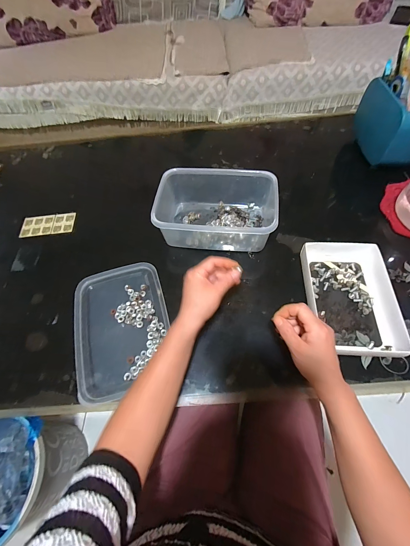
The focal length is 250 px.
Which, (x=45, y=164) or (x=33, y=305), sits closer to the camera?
(x=33, y=305)

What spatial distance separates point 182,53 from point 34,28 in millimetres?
711

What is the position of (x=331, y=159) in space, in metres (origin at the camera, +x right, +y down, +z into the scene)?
(0.377, -0.338, 0.754)

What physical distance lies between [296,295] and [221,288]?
17.7cm

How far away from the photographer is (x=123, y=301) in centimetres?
49.0

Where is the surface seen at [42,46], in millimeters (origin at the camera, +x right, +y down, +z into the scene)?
(-758, -1056, 1183)

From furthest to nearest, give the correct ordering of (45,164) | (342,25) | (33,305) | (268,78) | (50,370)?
1. (342,25)
2. (268,78)
3. (45,164)
4. (33,305)
5. (50,370)

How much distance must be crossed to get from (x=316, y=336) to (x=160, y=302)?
0.911 ft

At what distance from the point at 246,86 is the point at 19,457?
1.40m

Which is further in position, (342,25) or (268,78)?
(342,25)

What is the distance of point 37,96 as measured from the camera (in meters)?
1.04

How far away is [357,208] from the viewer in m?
0.69

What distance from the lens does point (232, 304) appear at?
486 mm

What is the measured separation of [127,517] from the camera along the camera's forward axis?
0.27 m

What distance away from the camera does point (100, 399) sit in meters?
0.41

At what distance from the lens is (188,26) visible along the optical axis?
126.0cm

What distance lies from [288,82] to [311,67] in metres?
0.09

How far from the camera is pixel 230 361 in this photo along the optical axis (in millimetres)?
435

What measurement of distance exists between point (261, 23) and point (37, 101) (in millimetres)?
1038

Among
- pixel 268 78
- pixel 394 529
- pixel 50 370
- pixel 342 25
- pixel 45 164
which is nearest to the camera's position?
pixel 394 529

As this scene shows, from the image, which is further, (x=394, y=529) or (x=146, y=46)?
(x=146, y=46)

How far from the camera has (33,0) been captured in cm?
112.3

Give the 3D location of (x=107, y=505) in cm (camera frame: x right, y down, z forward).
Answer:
(-9.4, 22.5, 24.5)
